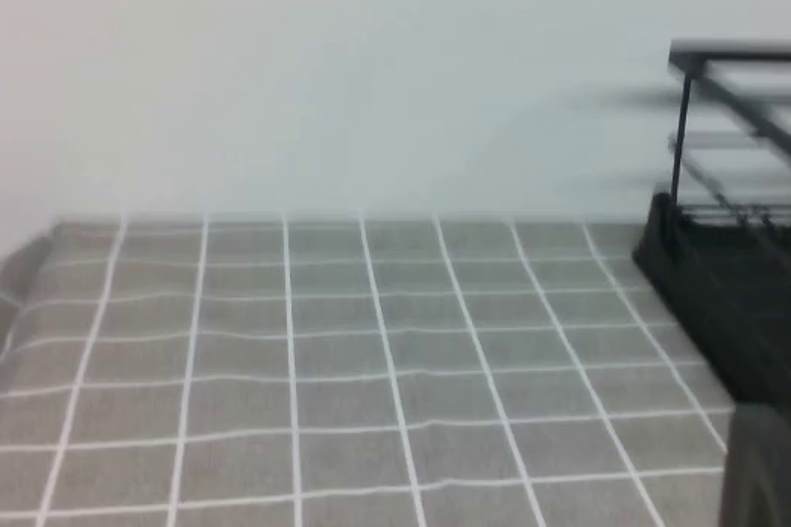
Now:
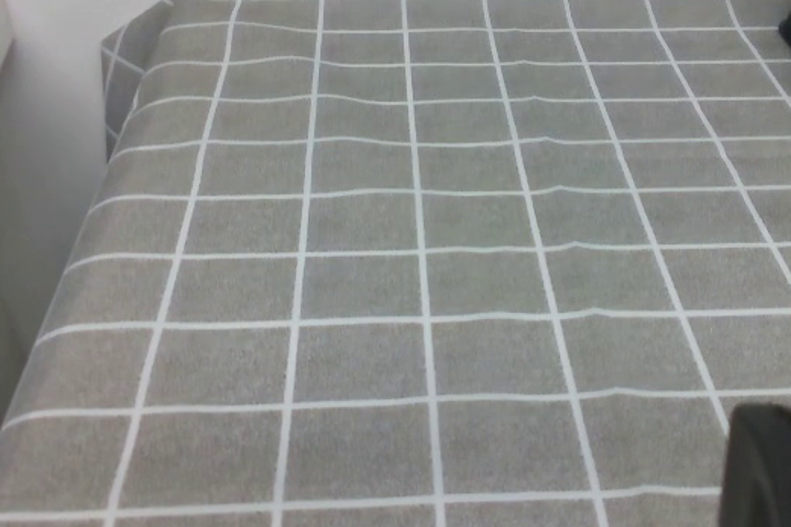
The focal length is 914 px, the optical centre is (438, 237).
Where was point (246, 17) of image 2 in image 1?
[128, 253]
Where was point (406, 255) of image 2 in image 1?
[281, 501]
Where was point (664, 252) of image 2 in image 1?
[534, 486]
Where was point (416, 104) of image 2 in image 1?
[296, 337]
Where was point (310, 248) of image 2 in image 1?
[182, 498]
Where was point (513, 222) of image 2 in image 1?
[390, 459]
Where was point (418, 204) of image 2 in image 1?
[295, 444]
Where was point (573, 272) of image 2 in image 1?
[447, 512]
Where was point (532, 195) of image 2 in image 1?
[408, 429]
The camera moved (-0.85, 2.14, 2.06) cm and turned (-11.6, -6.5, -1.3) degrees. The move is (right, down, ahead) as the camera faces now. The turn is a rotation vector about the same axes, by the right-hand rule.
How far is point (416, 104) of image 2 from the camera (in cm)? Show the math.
In image 1: (296, 337)
Lens distortion: small
With the camera's turn undone = (296, 337) rotated by (11.6, 6.5, 1.3) degrees = (401, 149)
Disparity in y = 149 - 104 = 45 px
Pixels from centre = 149 - 237 = -88 px
Depth = (focal length × move down - pixels from centre × move ahead) / disparity = (914 × 2.14 - (-88) × 2.06) / 45 = (1955.96 - (-181.28)) / 45 = 2137.24 / 45 = 47.5 cm
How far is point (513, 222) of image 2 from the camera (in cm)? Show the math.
In image 1: (390, 459)
Lens distortion: small
With the camera's turn undone = (390, 459) rotated by (11.6, 6.5, 1.3) degrees = (491, 270)
Disparity in y = 270 - 222 = 48 px
Pixels from centre = 270 - 237 = 33 px
Depth = (focal length × move down - pixels from centre × move ahead) / disparity = (914 × 2.14 - 33 × 2.06) / 48 = (1955.96 - 67.98) / 48 = 1887.98 / 48 = 39.3 cm
